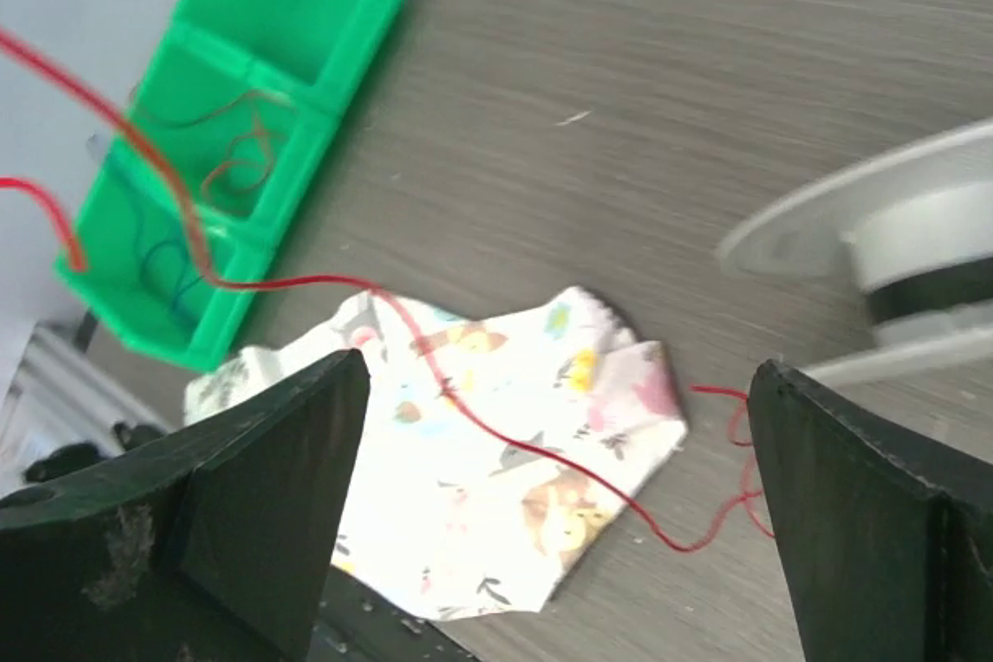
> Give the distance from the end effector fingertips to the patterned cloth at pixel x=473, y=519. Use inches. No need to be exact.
That's about 14 in.
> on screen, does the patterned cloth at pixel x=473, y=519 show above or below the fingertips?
In the photo, the patterned cloth at pixel x=473, y=519 is below the fingertips.
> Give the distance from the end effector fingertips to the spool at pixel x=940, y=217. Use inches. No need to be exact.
That's about 8 in.
